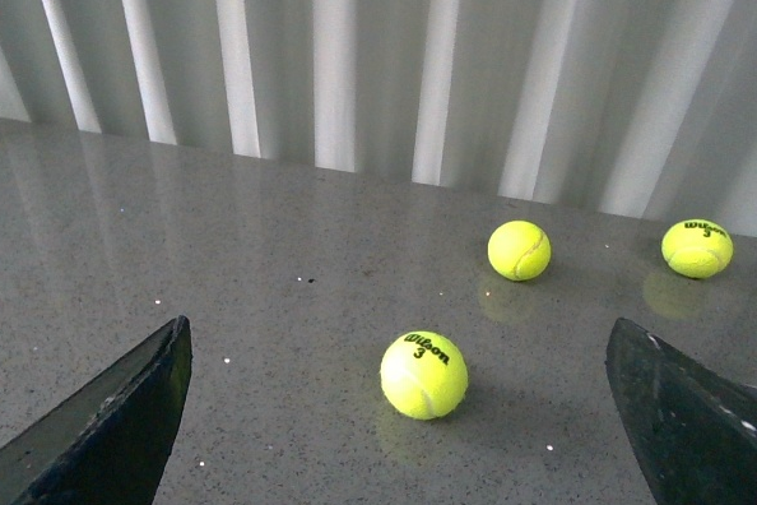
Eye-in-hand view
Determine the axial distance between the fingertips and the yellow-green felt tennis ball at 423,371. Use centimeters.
19.7
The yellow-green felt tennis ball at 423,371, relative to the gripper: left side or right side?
right
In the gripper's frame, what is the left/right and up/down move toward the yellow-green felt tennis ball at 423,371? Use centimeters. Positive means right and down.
4.7, 20.8
